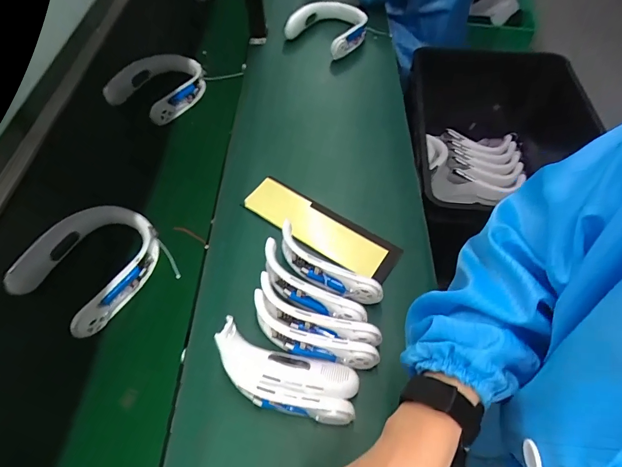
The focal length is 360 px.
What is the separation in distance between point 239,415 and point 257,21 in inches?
37.24

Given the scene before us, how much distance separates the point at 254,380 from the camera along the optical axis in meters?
0.470

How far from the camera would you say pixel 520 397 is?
265 millimetres

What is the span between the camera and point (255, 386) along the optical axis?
1.526 ft

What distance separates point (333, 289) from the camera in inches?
23.07

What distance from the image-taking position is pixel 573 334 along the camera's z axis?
0.729ft

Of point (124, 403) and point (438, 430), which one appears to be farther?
point (124, 403)

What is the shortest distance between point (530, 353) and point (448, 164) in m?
1.052

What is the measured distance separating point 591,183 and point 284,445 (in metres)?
0.423

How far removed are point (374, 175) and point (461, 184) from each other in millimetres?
459

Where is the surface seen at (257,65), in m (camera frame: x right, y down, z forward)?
(-0.148, -0.467, 1.005)

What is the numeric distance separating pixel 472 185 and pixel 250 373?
0.976 meters

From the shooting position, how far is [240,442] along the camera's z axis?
43.5 cm

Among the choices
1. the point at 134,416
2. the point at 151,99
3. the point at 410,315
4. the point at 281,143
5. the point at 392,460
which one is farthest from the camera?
the point at 281,143

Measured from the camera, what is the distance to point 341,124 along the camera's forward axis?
39.90 inches

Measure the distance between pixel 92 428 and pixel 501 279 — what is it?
1.911 ft

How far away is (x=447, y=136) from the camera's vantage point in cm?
130.6

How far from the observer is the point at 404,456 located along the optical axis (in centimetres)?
25.0

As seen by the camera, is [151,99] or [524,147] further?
[524,147]

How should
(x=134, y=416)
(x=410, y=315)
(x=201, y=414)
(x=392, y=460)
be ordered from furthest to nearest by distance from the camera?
(x=134, y=416) → (x=201, y=414) → (x=410, y=315) → (x=392, y=460)

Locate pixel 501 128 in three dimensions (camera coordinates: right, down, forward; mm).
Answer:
(721, -397, 1362)

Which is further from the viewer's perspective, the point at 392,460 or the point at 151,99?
the point at 151,99

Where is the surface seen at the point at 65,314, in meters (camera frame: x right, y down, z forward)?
(-0.435, 0.143, 0.639)
